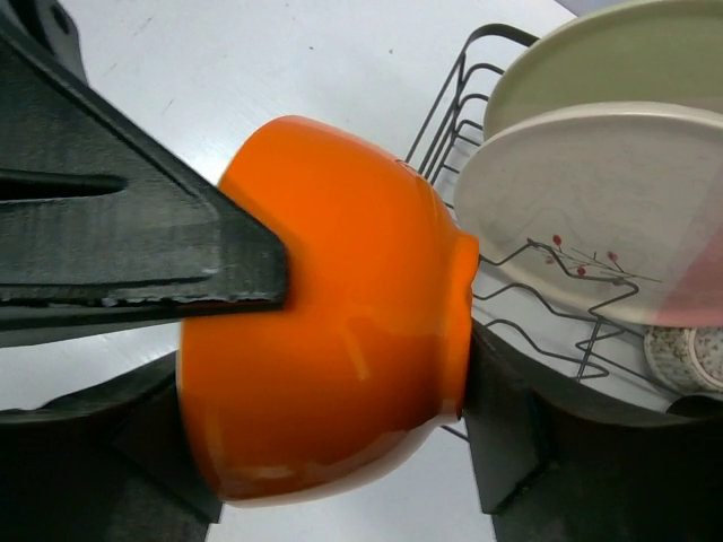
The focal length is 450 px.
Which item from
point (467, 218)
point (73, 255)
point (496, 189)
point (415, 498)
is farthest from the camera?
point (415, 498)

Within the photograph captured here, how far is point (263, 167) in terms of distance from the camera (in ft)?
0.32

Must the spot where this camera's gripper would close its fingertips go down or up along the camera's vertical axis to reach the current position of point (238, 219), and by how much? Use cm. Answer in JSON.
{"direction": "up", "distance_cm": 2.8}

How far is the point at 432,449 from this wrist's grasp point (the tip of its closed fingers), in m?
0.25

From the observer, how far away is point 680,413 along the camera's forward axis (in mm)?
332

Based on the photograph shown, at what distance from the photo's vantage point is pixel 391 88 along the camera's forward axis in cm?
40.6

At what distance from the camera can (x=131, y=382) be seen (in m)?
0.09

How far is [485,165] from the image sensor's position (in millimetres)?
270

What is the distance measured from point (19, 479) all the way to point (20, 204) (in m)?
0.05

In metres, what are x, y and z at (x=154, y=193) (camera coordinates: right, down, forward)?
(-0.042, -0.014, 0.085)

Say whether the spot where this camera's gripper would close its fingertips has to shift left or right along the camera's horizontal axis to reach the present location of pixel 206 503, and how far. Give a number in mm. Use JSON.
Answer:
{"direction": "left", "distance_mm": 31}

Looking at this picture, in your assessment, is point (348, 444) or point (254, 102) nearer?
point (348, 444)

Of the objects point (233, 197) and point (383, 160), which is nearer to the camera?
point (233, 197)

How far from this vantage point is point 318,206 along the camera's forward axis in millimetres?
97

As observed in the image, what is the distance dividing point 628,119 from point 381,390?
0.18m

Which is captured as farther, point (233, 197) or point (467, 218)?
point (467, 218)

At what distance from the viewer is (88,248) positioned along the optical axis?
0.266 feet

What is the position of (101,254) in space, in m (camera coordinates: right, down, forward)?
(-0.049, -0.003, 0.081)

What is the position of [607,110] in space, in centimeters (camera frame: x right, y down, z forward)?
(10.8, -7.3, 20.1)

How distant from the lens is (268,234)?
87 mm

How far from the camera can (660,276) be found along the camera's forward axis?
0.29m

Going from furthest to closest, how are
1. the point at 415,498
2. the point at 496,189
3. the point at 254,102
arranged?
the point at 254,102, the point at 415,498, the point at 496,189

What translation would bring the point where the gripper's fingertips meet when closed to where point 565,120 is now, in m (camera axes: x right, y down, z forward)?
(0.100, -0.090, 0.065)

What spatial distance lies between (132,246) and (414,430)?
0.07 m

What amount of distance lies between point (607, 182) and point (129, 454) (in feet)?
0.83

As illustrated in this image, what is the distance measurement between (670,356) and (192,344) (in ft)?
1.17
